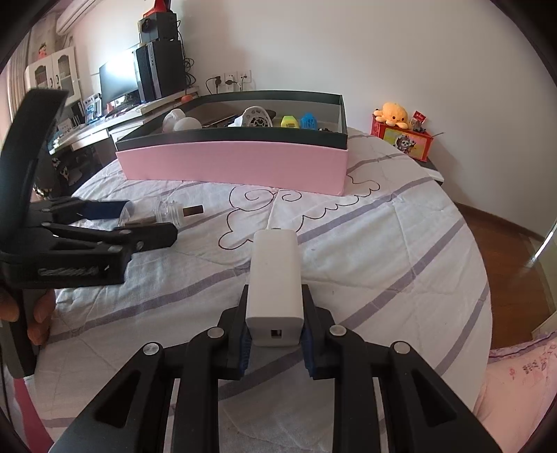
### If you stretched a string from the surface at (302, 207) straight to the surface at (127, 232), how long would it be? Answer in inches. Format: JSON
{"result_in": 5.2}

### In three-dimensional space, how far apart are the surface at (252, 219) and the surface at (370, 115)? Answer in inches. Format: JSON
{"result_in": 49.9}

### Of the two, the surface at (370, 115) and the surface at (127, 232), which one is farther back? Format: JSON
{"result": "surface at (370, 115)"}

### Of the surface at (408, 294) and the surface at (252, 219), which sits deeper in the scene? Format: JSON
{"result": "surface at (252, 219)"}

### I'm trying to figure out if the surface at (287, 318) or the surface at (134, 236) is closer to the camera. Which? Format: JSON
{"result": "surface at (287, 318)"}

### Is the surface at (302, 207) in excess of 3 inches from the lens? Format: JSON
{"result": true}

